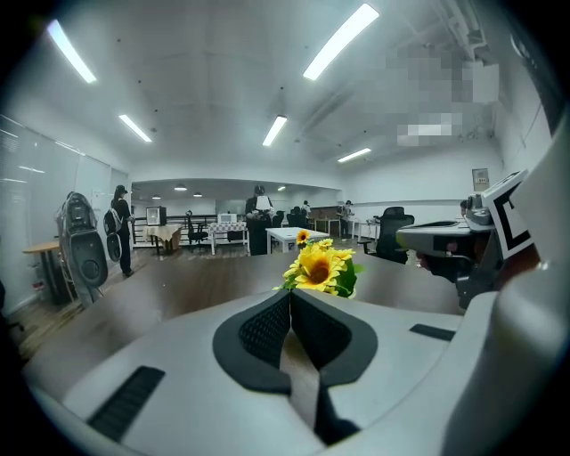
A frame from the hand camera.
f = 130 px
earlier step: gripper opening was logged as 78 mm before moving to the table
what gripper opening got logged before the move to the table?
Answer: 78 mm
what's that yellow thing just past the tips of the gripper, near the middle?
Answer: it's a small bunch of yellow sunflowers with green leaves.
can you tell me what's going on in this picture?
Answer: it's a fisheye view from a gripper over a table, looking out at a bright office or workshop with desks, chairs and a few people in the background.
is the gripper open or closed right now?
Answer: partly open, with a gap between the fingers
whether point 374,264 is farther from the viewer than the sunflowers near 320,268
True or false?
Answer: True.
